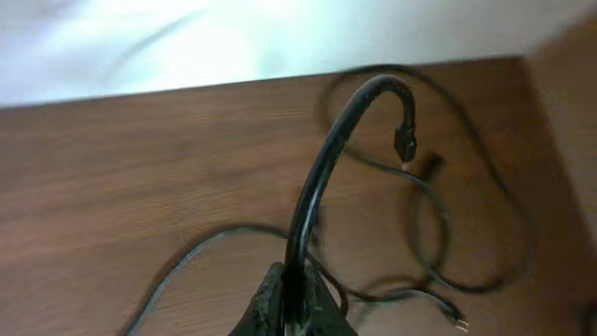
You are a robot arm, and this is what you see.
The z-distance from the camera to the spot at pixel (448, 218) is 0.351 m.
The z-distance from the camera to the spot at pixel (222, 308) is 0.287 m.
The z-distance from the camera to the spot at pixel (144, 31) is 0.243 m.
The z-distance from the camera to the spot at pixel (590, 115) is 0.366 m.
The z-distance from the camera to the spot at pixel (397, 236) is 0.335 m.
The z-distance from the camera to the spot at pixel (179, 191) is 0.306 m.
